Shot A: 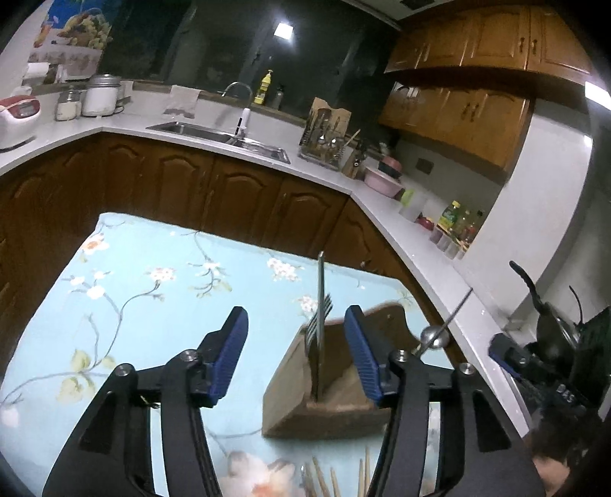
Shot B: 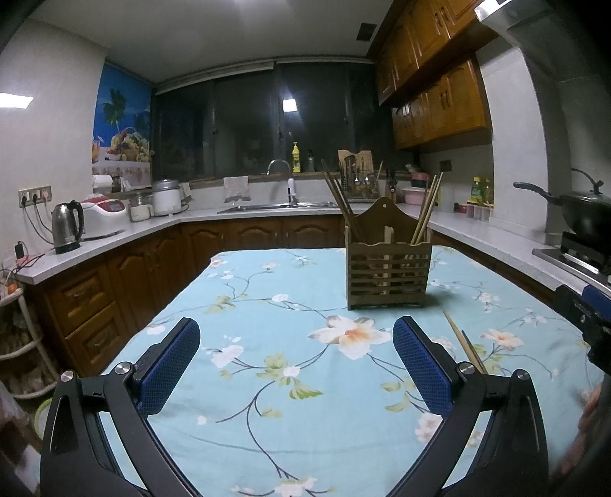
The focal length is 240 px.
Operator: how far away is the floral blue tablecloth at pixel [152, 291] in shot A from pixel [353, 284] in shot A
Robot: ~42 centimetres
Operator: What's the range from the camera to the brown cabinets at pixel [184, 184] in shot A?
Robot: ~107 centimetres
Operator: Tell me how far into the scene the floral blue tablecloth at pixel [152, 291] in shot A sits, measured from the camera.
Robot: ~31 centimetres
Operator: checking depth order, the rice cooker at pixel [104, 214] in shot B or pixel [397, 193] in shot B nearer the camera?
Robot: the rice cooker at pixel [104, 214] in shot B
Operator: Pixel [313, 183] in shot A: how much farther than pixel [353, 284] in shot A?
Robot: ~63 centimetres
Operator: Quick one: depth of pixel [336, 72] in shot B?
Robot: ~175 centimetres
